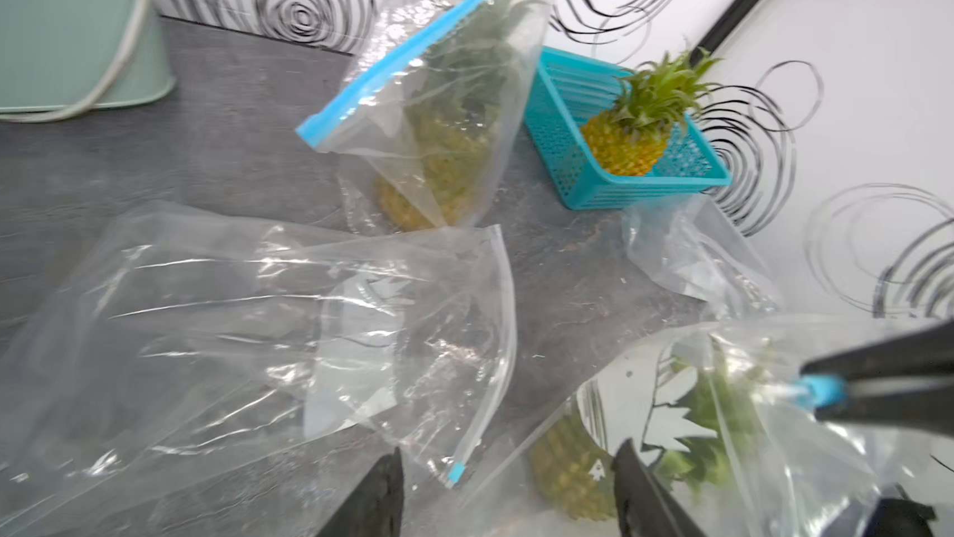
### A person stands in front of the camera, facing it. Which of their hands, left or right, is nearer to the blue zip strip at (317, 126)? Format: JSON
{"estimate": "right"}

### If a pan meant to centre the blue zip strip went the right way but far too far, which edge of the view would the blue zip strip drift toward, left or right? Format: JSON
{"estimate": "right"}

